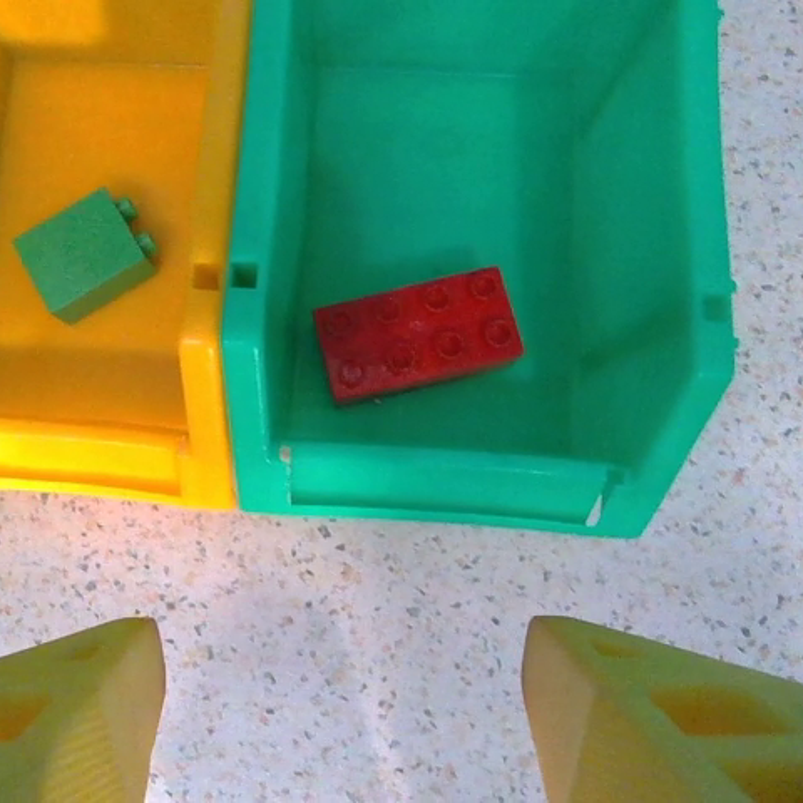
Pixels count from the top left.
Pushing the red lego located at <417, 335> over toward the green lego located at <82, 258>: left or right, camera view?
left
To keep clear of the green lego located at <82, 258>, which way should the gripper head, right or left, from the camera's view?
right
